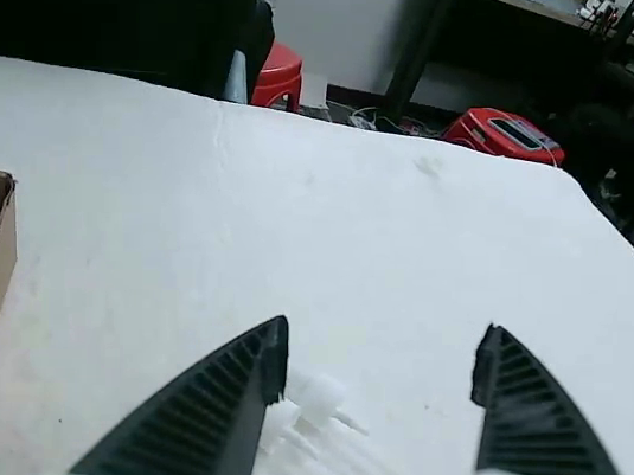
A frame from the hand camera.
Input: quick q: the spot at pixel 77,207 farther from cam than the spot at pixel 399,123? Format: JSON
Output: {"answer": false}
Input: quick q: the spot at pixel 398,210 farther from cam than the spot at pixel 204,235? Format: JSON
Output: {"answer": true}
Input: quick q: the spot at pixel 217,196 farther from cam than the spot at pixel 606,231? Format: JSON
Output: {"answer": false}
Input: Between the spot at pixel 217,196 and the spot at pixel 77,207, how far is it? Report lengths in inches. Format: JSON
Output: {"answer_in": 4.0}
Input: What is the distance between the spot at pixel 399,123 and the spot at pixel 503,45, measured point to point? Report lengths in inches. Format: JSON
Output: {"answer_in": 18.9}
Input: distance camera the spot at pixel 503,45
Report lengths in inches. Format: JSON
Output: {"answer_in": 82.8}
